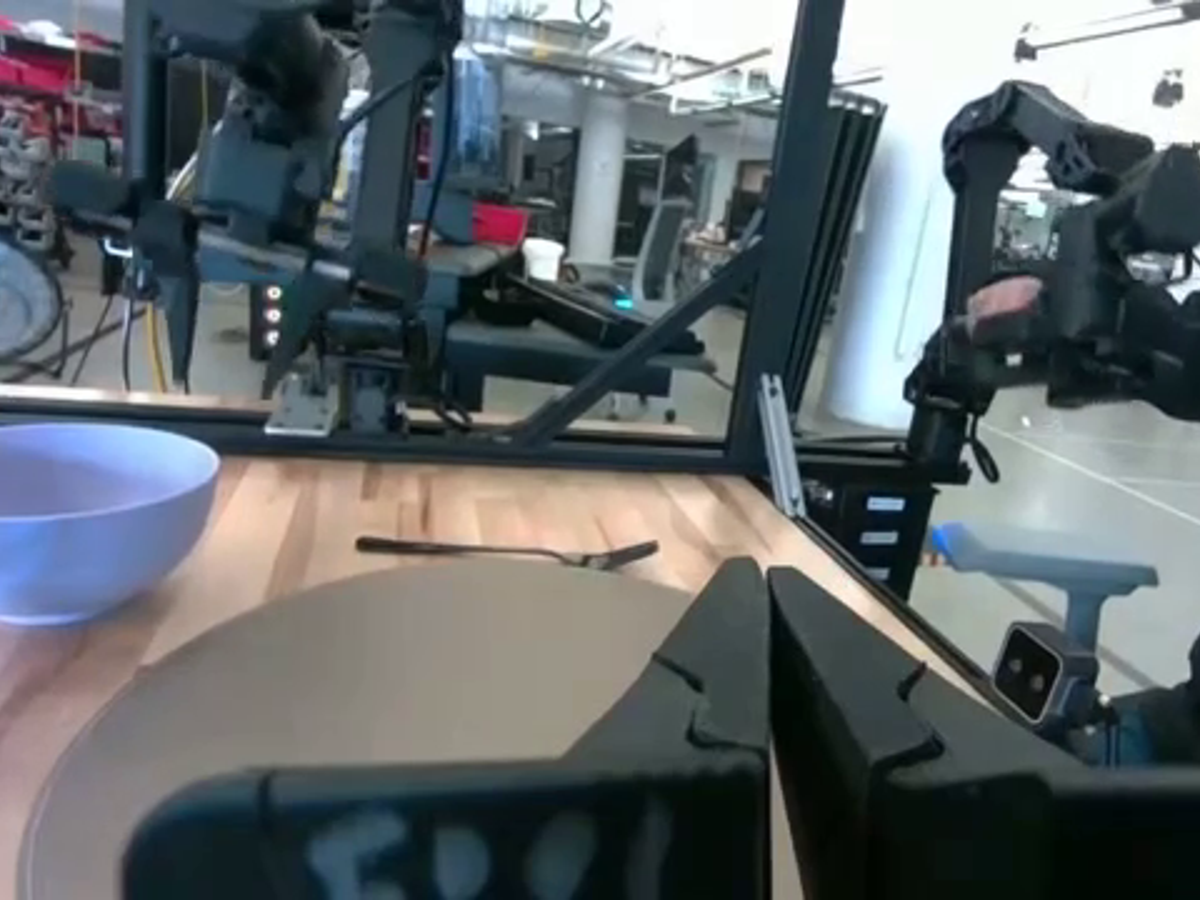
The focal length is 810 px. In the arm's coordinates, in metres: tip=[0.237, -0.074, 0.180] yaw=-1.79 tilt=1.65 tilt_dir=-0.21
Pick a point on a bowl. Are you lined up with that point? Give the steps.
Bowl: pixel (73, 533)
Spot straight below the gripper: below the image
Error right in the image: about -0.261 m
Error up in the image: about 0.216 m
Image right, in the arm's axes = (cos(yaw), sin(yaw)) = (cos(-1.79), sin(-1.79)) = (-0.217, -0.976)
Image up, in the arm's axes = (-sin(yaw), cos(yaw)) = (0.976, -0.217)
Move = error right * image right + error up * image up = -0.261 * (-0.217, -0.976) + 0.216 * (0.976, -0.217) = (0.267, 0.208) m
Goal = tip + move = (0.237, -0.074) + (0.267, 0.208) = (0.504, 0.134) m
Length of the move = sqrt(0.267^2 + 0.208^2) = 0.338 m
Lined up (within 0.02 m)? 0.338 >= 0.02, so no
